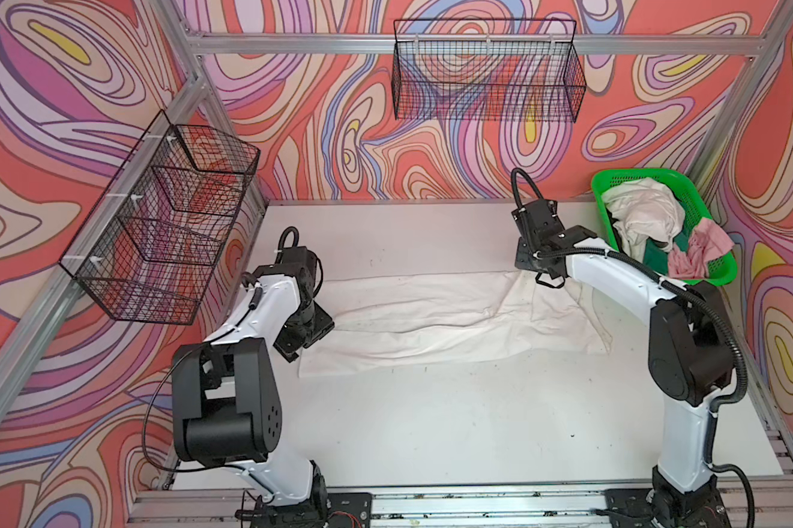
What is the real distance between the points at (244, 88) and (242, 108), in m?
0.053
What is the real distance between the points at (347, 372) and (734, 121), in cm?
107.1
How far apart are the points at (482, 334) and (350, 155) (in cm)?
58.8
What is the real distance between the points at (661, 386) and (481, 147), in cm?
76.2
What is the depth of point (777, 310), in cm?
91.8
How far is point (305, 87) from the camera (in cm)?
102.3
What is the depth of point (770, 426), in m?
0.874
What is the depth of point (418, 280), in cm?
106.4
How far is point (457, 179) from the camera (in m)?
1.241
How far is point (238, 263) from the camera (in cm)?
115.0
